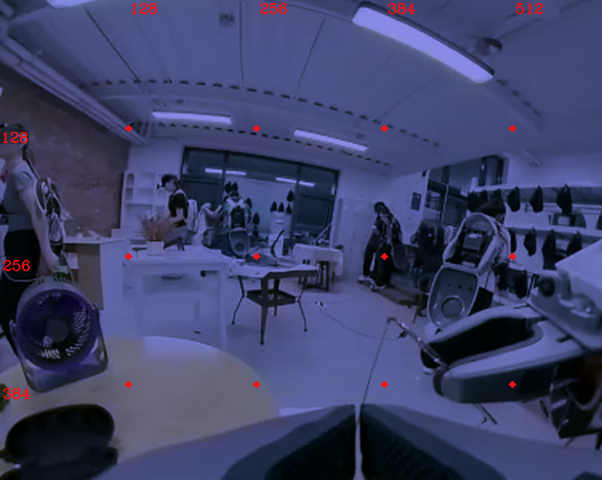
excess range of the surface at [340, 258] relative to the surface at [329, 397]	2.75 m
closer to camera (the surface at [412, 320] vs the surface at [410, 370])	the surface at [410, 370]
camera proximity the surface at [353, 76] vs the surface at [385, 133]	the surface at [353, 76]
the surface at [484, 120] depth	2.48 m
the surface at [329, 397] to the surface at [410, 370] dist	0.83 m
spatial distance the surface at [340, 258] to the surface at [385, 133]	2.19 m
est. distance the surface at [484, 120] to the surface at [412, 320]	2.85 m
